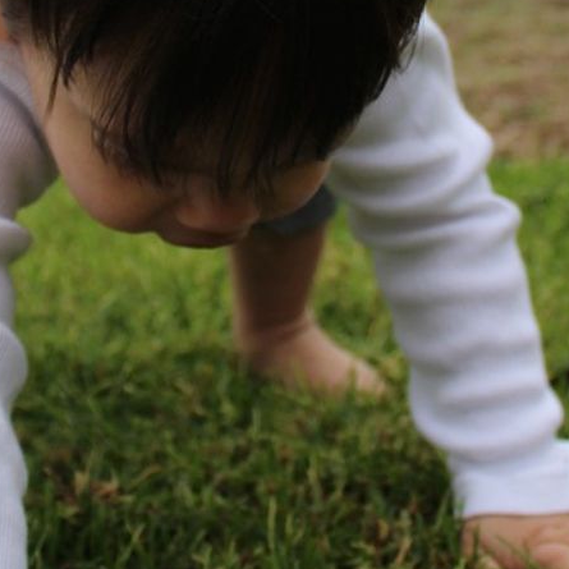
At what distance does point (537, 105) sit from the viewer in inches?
179

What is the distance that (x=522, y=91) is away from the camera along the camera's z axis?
480 centimetres

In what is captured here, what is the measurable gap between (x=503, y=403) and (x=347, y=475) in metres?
0.26

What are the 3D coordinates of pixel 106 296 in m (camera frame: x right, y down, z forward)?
(-0.33, 0.02, 2.65)

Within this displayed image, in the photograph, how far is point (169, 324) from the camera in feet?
8.25

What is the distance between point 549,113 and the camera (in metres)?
4.43

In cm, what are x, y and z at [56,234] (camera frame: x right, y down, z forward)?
(-51, -11, 321)

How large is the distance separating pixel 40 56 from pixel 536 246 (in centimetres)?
185

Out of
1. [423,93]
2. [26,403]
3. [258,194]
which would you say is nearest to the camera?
[258,194]

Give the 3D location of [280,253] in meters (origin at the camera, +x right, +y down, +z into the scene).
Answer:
(-0.01, -0.05, 2.18)

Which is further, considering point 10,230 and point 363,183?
point 363,183

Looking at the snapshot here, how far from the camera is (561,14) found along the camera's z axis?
6.76 meters

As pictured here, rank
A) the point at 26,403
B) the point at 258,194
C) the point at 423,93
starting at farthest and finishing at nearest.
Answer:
the point at 26,403 → the point at 423,93 → the point at 258,194

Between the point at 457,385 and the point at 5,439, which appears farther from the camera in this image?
the point at 457,385

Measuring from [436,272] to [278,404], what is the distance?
0.48m

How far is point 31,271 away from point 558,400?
1.29m

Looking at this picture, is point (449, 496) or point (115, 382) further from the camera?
point (115, 382)

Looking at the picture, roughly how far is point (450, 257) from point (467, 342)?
10 centimetres

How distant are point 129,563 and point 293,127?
0.71 meters

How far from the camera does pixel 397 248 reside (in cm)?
173

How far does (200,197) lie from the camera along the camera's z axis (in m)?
1.19

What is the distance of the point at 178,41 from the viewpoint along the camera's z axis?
1.05 meters

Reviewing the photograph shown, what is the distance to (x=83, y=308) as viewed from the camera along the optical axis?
260cm
